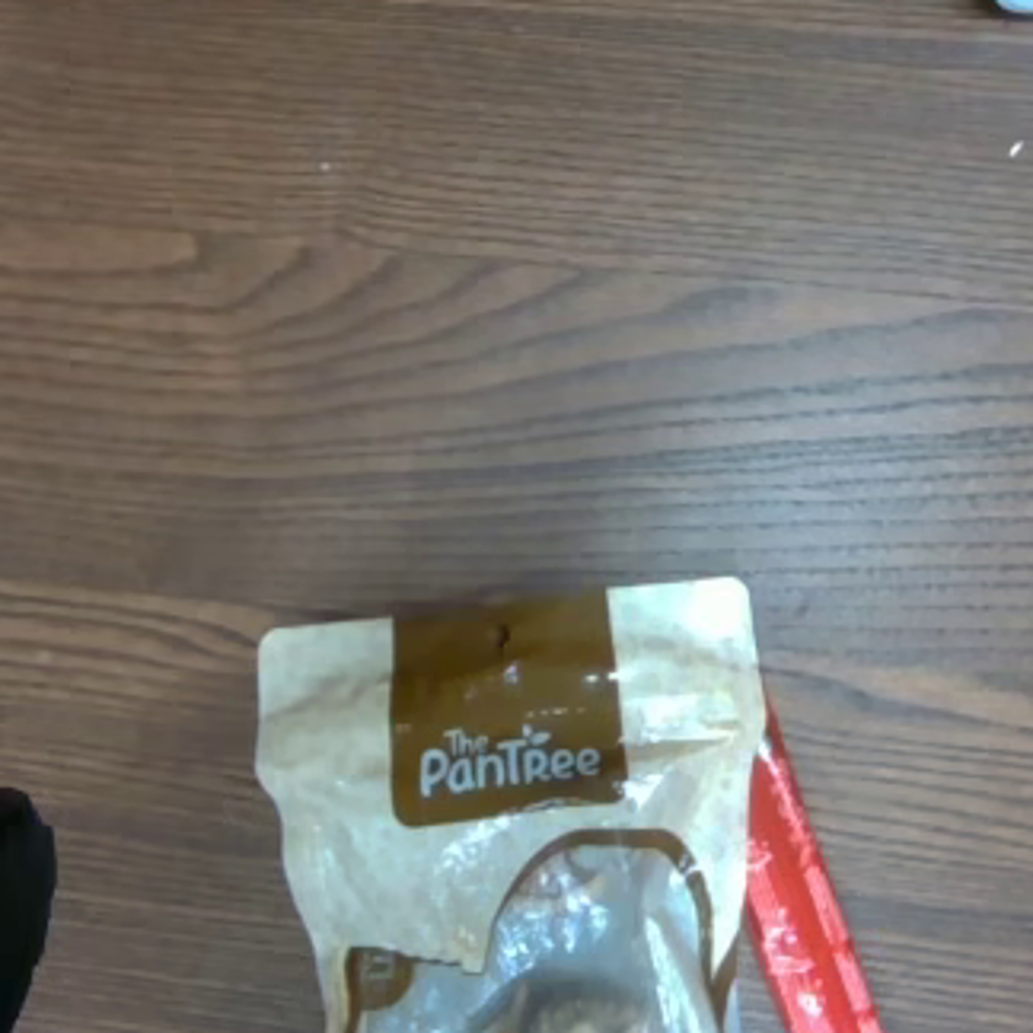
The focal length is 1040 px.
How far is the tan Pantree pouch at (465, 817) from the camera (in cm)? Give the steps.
Actual size ≈ 14.2 cm
Opposite edges: (282, 817), (744, 817)
Size in pixels = 744 - 282 = 462 px
Depth = focal length · actual size / size in pixels = 1040 · 14.2 / 462 = 32.0 cm
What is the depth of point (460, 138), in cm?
35.3
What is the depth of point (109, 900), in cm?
33.2
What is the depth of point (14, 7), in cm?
36.3
